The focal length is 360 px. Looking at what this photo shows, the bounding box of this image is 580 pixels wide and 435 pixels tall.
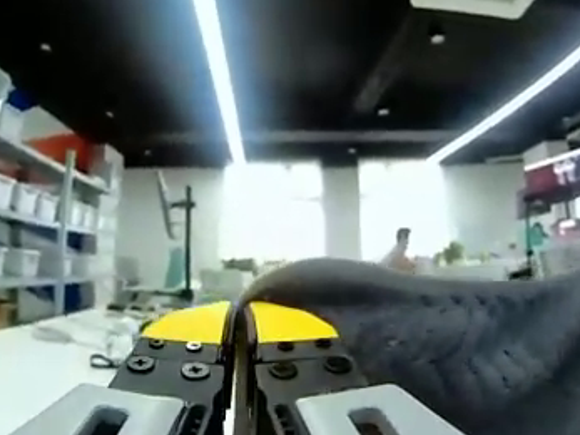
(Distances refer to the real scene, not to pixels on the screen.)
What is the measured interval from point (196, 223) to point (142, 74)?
9.980 feet

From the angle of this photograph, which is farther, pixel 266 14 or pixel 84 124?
pixel 84 124

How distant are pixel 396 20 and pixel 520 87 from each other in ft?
7.28

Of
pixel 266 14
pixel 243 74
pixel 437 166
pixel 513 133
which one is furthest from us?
pixel 437 166

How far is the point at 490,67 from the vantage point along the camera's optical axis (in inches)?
119.50

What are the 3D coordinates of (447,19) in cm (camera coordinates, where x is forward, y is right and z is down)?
(231.5, 133.1, -147.4)

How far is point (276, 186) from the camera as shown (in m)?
5.89

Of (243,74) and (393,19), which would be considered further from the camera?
(243,74)

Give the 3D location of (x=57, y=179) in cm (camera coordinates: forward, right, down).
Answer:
(315.6, -243.2, -30.7)

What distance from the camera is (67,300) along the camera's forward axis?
3.50 m

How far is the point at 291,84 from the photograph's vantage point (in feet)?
11.27

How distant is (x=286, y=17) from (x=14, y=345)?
102.63 inches

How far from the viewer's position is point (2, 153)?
7.284 feet

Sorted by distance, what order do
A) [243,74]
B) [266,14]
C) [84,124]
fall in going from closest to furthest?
[266,14] < [243,74] < [84,124]

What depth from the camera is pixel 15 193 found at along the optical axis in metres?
2.18

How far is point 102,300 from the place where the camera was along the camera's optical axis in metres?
4.11

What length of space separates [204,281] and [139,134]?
256.7 centimetres

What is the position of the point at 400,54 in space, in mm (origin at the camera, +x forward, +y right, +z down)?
(2875, 1055, -1412)

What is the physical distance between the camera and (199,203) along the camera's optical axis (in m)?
5.74

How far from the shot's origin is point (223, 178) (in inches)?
230.60

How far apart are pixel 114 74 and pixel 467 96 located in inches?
155.15

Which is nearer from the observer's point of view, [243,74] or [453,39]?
[453,39]

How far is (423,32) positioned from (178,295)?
105.79 inches
